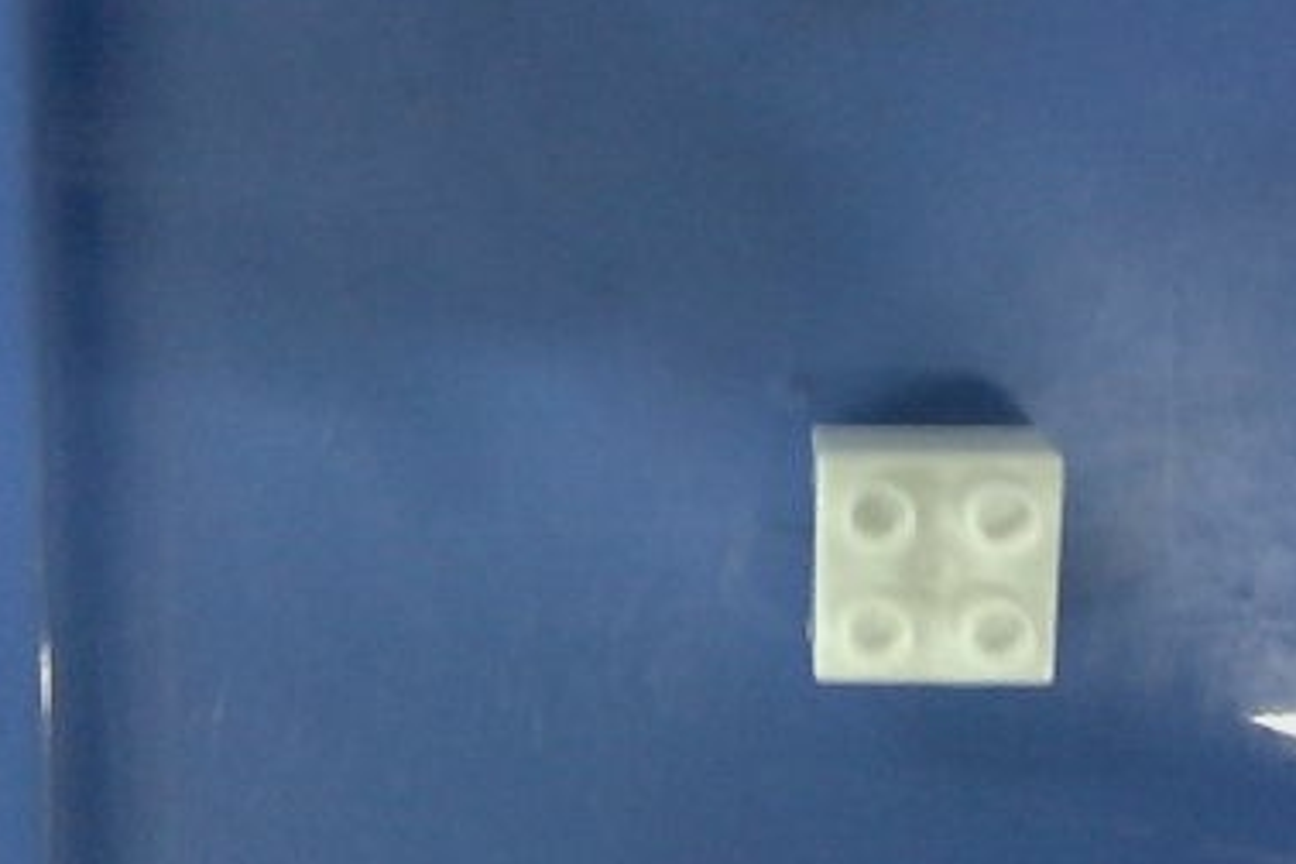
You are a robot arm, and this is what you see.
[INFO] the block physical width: 3.6cm
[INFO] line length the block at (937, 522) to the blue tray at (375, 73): 10.7cm
